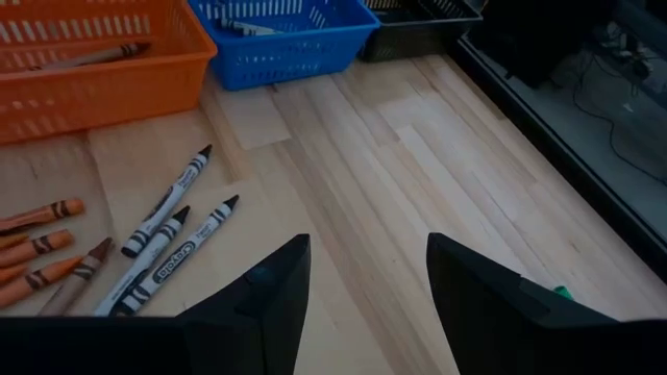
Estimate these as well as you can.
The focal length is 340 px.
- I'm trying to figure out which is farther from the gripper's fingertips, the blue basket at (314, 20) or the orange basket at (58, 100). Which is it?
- The blue basket.
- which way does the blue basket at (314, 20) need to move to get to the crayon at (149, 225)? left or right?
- Left.
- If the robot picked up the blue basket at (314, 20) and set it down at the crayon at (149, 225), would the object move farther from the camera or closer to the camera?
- Closer.
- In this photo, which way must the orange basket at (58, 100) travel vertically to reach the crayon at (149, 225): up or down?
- Down.
